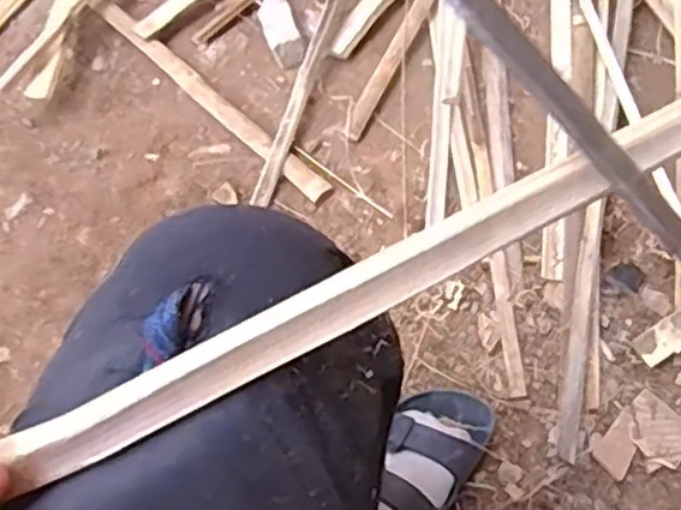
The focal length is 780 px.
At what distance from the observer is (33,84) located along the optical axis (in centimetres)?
104.1

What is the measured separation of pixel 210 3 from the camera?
3.643 feet

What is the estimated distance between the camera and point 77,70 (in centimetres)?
111.6

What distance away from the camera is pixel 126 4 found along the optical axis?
114.3 centimetres

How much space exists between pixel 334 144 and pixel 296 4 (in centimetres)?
23.3

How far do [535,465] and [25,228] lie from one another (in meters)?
0.64

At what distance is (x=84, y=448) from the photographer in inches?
15.78

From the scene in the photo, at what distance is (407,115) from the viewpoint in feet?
3.25

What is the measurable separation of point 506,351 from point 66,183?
566 mm

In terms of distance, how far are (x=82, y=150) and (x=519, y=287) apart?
56.2cm

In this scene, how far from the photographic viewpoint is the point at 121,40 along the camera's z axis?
1.12 meters

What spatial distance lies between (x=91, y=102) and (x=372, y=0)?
380 mm

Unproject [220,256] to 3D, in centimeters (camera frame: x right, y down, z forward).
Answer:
(-5.7, 0.1, 42.8)

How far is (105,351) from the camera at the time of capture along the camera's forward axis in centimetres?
41.8

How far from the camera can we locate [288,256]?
17.15 inches

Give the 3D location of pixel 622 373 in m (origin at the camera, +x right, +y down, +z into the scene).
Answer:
(0.308, 0.131, 0.800)

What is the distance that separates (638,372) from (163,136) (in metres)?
0.65

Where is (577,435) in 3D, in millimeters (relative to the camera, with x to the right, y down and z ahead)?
(241, 185, 754)
